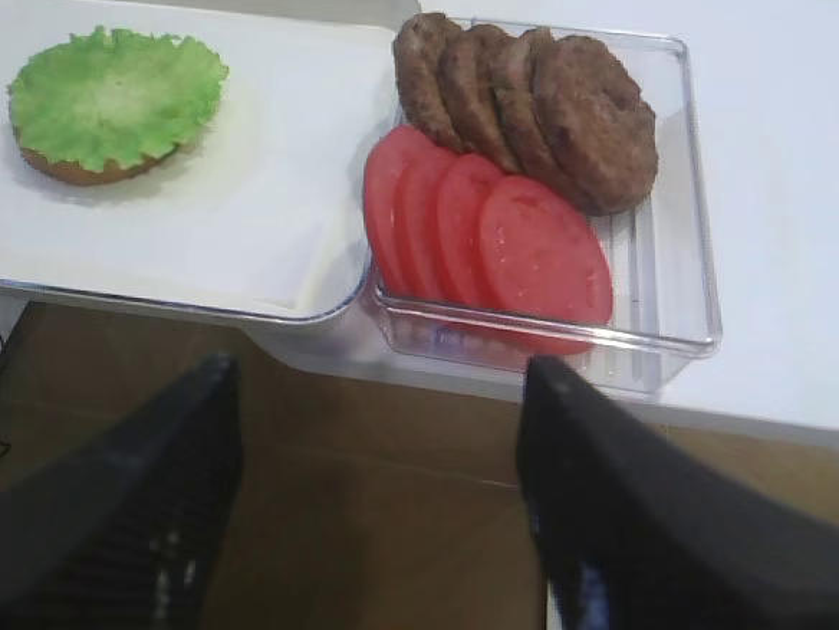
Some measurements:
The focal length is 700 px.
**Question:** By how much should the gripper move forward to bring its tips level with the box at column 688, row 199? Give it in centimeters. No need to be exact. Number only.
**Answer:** 20

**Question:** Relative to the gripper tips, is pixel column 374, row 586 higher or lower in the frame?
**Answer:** lower

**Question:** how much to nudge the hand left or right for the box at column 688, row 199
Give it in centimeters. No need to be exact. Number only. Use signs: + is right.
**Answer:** 14

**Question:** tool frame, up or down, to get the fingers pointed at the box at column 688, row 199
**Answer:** down

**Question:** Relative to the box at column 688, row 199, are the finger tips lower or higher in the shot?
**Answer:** lower

